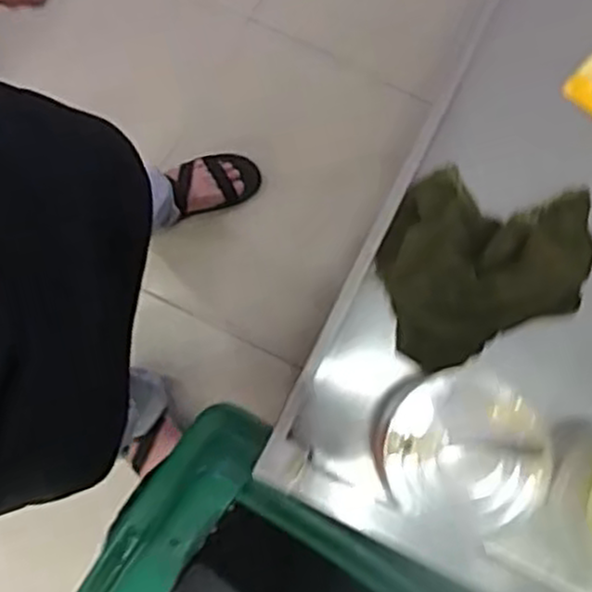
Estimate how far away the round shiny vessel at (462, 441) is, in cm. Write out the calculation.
Opposite edges: (372, 452), (553, 453)
Physical size ≈ 11.6 cm
Apparent size = sqrt((553 - 372)^2 + (453 - 452)^2) = 181 px
Focal length ≈ 750 px
Depth = focal length * physical size / apparent size = 750 * 11.6 / 181 = 48.1 cm
